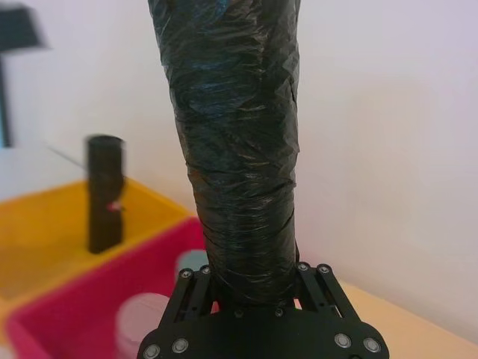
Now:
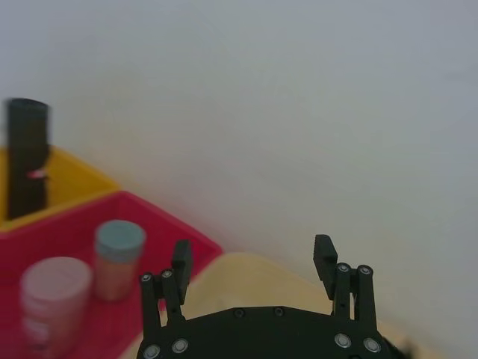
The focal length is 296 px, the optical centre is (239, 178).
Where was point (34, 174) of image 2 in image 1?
[112, 206]
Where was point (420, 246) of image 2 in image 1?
out of view
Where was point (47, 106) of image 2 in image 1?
[121, 140]
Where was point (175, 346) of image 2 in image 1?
on the gripper
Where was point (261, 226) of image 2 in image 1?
[344, 247]
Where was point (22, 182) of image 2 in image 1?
[102, 215]
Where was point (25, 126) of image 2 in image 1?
[104, 162]
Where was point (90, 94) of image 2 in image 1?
[155, 123]
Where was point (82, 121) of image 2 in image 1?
[149, 150]
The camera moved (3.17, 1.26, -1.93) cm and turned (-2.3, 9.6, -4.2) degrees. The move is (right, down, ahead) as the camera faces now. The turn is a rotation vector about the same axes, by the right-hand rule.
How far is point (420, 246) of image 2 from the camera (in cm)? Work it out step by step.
In image 1: out of view, so can't triangulate
Depth by eye ≈ 34.1 cm
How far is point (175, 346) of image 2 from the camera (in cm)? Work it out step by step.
In image 1: it moves with the camera, so can't triangulate
Depth by eye ≈ 9.9 cm
